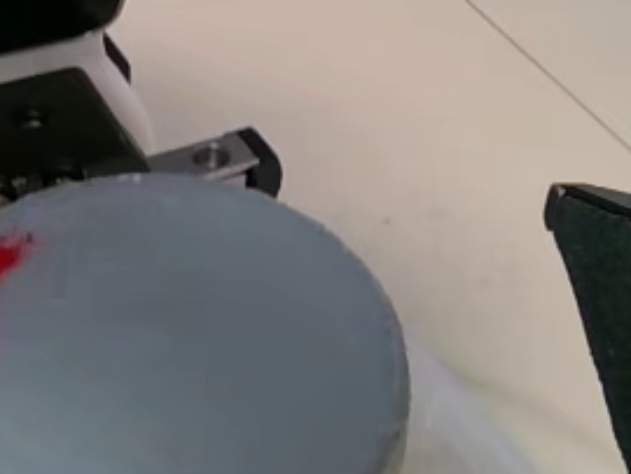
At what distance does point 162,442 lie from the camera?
77mm

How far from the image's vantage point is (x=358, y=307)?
0.297 feet

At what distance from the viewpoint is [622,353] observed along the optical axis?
0.093 m

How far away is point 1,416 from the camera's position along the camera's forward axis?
0.078 metres

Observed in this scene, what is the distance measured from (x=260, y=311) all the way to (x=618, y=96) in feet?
1.272

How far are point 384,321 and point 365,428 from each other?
0.012 meters

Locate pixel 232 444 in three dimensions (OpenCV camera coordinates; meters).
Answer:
(-0.007, 0.017, 0.078)

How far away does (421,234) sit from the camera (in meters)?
0.366

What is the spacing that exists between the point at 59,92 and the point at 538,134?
306mm

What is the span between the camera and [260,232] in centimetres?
9.6

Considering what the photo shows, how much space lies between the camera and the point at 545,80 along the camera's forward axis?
44.7 centimetres

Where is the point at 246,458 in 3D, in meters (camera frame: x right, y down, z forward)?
(-0.006, 0.018, 0.077)

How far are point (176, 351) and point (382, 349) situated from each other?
0.019 m

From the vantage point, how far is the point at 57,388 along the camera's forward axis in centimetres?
8.0

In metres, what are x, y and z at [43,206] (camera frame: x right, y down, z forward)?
(-0.029, -0.003, 0.096)

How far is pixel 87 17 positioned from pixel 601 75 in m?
0.362

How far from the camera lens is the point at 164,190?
0.100 metres
